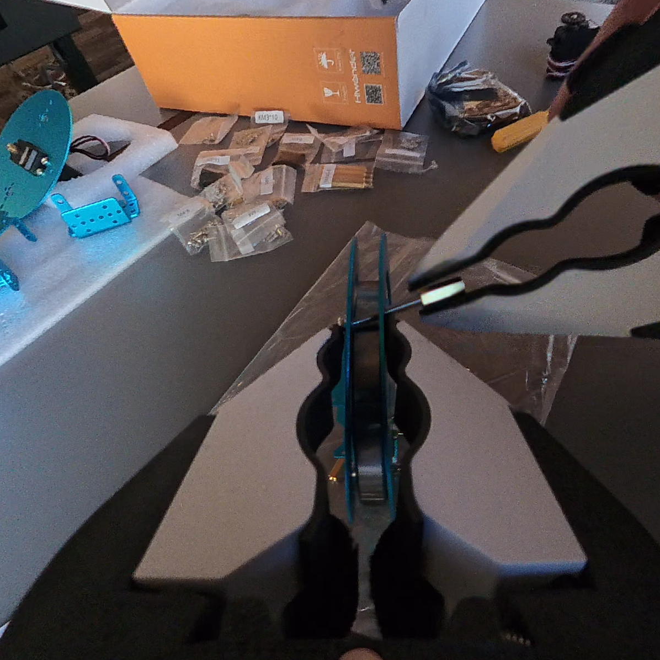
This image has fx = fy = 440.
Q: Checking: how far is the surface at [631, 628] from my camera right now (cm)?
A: 5.1 cm.
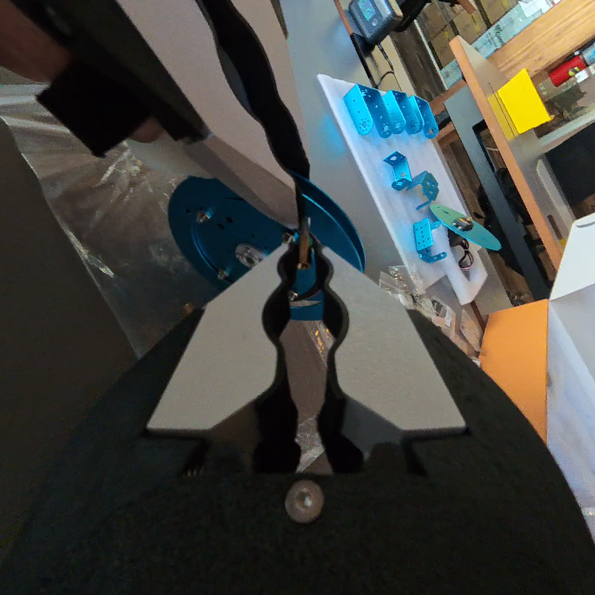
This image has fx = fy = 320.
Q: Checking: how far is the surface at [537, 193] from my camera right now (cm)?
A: 105.7 cm.
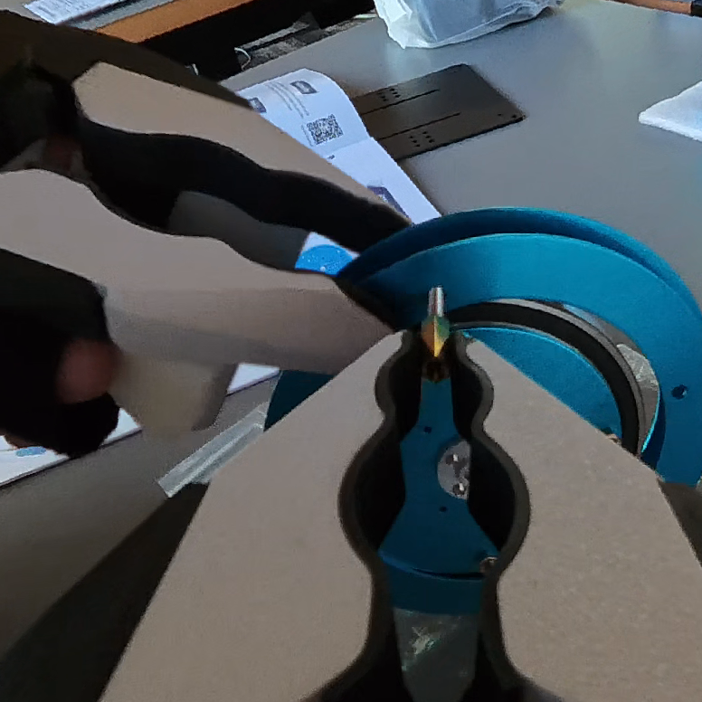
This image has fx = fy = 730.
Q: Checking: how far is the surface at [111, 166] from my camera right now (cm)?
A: 18.8 cm.
